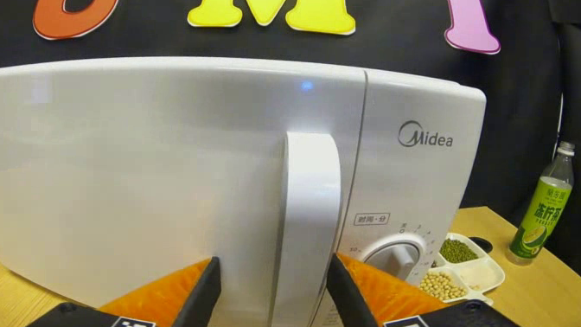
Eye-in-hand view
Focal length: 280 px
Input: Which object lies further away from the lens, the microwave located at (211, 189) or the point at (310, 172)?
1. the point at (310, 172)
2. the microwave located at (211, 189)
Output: 2. the microwave located at (211, 189)
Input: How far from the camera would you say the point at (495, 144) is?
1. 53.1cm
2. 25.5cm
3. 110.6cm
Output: 1. 53.1cm
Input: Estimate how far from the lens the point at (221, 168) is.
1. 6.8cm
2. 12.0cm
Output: 2. 12.0cm
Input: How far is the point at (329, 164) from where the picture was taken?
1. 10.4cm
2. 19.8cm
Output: 1. 10.4cm
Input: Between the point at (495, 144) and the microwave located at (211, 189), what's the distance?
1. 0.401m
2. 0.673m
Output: 2. 0.673m
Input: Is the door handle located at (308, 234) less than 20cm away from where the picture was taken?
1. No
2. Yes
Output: 2. Yes
